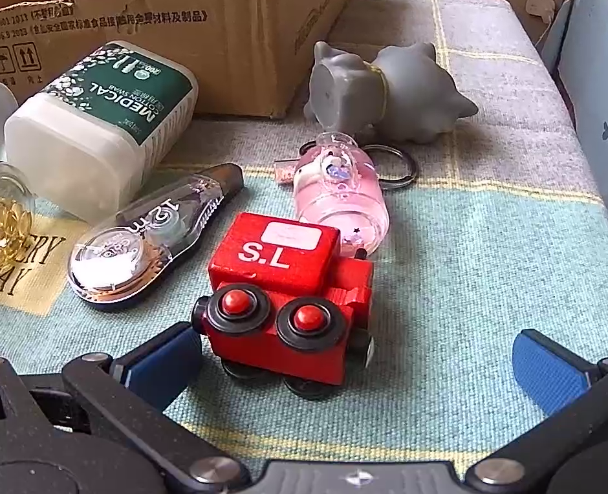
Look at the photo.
Operator: How much farther from the viewer is the correction tape seen at x=148, y=238 than the red toy train seen at x=286, y=286?
A: 1.2 centimeters
B: 8.8 centimeters
C: 4.5 centimeters
D: 2.3 centimeters
Robot: C
Operator: How much farther from the viewer is the grey elephant seen at x=381, y=93 than the spot at x=491, y=315?
A: 4.2 centimeters
B: 6.4 centimeters
Robot: A
Operator: How much farther from the viewer is the cotton swab box seen at x=106, y=118 than the spot at x=262, y=428?
A: 4.9 centimeters
B: 2.5 centimeters
C: 1.3 centimeters
Robot: A
Operator: How much farther from the viewer is the spot at x=207, y=8 than the pink keychain seen at x=339, y=189?
A: 10.4 centimeters
B: 6.3 centimeters
C: 3.8 centimeters
Robot: C
